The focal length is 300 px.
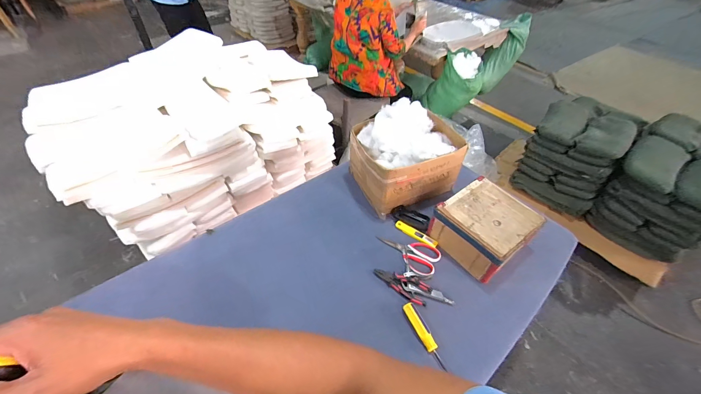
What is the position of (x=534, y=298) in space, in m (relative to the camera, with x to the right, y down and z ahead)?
(0.481, 0.266, 0.777)

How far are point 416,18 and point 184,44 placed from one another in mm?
1532

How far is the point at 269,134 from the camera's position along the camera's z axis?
57.94 inches

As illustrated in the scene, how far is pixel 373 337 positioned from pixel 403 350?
8.2 centimetres

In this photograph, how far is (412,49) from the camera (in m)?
1.972

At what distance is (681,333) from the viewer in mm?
1468

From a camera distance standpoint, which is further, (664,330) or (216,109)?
(664,330)

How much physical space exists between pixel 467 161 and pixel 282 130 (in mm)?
1109

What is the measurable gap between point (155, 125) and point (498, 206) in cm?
139.7

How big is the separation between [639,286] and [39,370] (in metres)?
2.196

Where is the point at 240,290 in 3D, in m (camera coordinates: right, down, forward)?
(-0.310, 0.264, 0.834)

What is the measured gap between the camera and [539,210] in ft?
6.682

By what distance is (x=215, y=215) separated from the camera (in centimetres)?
147.5

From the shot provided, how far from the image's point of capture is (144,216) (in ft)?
4.106

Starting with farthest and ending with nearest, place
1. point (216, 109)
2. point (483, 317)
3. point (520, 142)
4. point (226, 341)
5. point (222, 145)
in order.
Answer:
point (520, 142)
point (216, 109)
point (222, 145)
point (483, 317)
point (226, 341)

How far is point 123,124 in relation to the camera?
4.130 feet

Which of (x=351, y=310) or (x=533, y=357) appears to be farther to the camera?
(x=533, y=357)

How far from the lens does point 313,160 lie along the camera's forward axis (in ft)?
5.715

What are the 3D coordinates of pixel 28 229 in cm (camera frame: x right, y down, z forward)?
(-194.6, 19.8, 179.2)

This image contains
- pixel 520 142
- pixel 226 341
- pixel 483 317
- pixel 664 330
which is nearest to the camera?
pixel 226 341

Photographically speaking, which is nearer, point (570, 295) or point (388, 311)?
point (388, 311)

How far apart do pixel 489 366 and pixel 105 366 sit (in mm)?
732

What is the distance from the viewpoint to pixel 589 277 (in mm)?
1658
